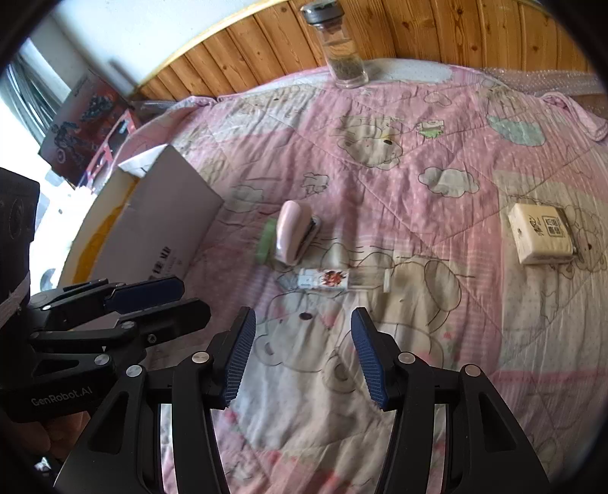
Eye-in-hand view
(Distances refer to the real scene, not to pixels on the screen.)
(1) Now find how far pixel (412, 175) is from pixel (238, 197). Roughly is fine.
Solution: Around 0.22 metres.
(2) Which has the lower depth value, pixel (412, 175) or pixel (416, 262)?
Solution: Pixel (416, 262) sits closer.
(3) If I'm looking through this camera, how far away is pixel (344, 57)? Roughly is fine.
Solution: Around 0.31 metres.
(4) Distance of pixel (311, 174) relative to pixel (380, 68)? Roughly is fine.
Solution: Estimated: 0.31 metres.
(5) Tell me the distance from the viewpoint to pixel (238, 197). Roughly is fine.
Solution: The camera is 0.31 metres from pixel (238, 197).
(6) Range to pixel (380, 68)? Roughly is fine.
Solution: It's 0.34 metres away.
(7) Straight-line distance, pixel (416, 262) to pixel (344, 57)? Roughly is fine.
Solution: They're about 0.38 metres apart.
